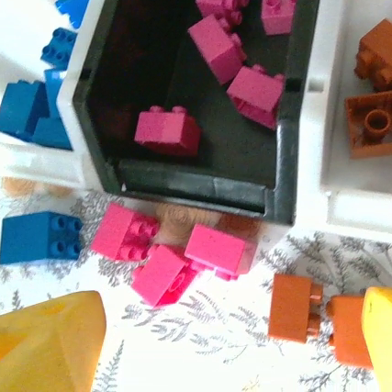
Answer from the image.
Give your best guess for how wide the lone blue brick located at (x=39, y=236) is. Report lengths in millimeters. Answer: 32 mm
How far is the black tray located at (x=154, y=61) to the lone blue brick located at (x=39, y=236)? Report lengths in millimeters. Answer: 138 mm
